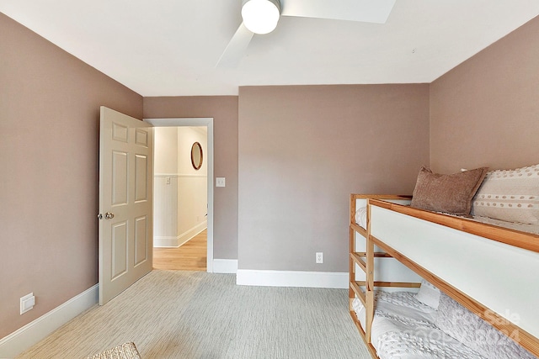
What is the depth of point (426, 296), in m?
1.700
